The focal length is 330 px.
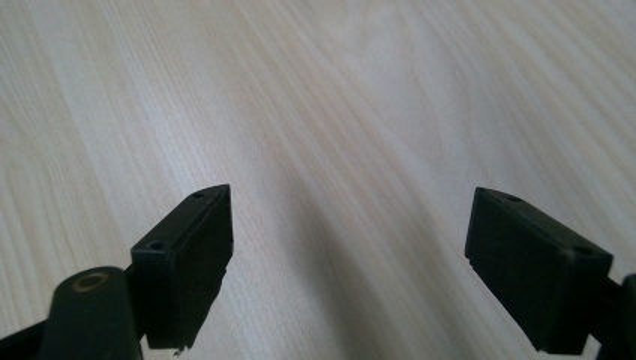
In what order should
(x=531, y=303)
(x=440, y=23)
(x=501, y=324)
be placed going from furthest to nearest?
(x=440, y=23)
(x=501, y=324)
(x=531, y=303)

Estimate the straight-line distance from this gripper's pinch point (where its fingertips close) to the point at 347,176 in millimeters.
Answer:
21

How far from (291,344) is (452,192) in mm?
85

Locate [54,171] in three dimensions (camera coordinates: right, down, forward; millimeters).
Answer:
(-119, -4, 147)

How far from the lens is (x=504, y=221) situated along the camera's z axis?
76mm

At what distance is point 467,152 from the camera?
0.127m

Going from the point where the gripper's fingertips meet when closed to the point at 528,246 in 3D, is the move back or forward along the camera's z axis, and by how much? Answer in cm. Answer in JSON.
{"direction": "back", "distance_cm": 4.3}

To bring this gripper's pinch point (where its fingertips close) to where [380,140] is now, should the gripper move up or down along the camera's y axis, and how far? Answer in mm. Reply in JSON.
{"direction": "up", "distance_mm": 22}

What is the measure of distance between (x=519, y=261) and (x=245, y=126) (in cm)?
10.9

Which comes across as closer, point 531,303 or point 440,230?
point 531,303

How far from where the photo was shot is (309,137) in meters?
0.135

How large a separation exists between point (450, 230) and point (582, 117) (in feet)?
0.220

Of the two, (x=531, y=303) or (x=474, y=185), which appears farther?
(x=474, y=185)

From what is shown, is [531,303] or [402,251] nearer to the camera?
[531,303]

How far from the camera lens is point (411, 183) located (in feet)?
0.419

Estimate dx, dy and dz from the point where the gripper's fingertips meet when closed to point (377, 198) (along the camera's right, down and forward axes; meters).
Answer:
(0.015, 0.001, 0.016)

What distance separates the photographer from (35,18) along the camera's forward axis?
161 millimetres

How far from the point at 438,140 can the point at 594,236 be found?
0.065 metres

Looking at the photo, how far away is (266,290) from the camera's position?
12.8cm

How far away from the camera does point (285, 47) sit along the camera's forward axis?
14.3 centimetres

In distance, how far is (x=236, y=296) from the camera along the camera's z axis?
0.129m

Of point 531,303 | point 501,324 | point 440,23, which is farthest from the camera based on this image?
point 440,23

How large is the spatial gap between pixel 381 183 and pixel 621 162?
8.8 cm

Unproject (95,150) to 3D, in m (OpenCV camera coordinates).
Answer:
(-0.100, -0.013, 0.146)

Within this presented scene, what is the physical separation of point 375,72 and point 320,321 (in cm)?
10.2

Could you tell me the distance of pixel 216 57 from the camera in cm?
14.6

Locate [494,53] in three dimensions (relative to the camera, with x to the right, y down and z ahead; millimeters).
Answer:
(72, -52, 132)
